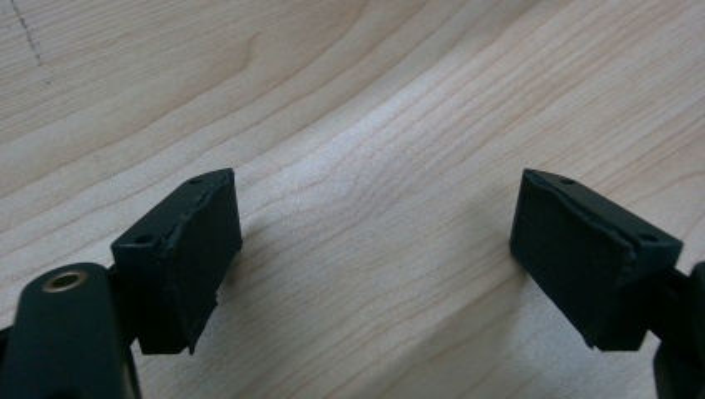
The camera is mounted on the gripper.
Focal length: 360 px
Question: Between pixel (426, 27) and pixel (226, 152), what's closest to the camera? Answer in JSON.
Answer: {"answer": "pixel (226, 152)"}

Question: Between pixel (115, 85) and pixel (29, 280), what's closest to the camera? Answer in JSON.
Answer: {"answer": "pixel (29, 280)"}

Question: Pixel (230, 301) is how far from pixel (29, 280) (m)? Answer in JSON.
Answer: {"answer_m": 0.056}

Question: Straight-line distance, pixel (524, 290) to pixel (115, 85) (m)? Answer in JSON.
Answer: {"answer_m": 0.150}

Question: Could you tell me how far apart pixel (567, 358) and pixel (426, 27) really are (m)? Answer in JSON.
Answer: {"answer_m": 0.121}

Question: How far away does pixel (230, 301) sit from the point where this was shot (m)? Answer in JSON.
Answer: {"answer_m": 0.097}

